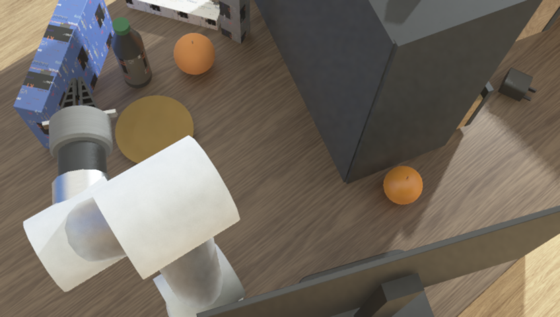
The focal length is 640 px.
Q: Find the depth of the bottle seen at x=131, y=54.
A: ~1184 mm
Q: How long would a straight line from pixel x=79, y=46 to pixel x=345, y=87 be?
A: ~506 mm
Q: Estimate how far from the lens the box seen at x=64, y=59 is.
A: ~1124 mm
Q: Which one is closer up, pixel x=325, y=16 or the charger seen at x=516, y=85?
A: pixel x=325, y=16
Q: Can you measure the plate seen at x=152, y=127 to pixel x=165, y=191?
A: ~689 mm
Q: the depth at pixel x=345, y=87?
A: ~1023 mm
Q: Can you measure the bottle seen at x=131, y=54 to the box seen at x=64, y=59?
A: ~121 mm
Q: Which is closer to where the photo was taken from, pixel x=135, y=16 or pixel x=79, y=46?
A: pixel x=79, y=46
